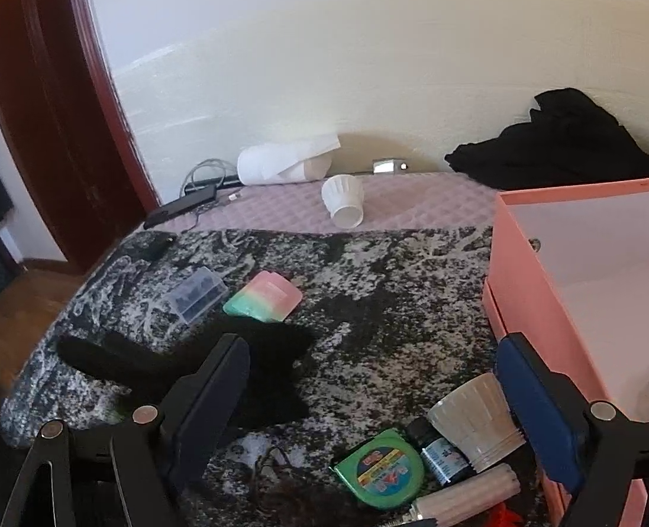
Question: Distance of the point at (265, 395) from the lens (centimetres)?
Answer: The distance from the camera to the point at (265, 395) is 31.9 cm.

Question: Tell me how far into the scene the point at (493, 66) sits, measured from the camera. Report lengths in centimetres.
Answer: The camera sees the point at (493, 66) at a depth of 46.9 cm.

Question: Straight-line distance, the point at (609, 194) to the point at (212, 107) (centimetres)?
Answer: From the point at (609, 194) to the point at (212, 107) it is 72.3 cm.

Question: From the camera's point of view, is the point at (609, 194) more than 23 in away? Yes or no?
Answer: no

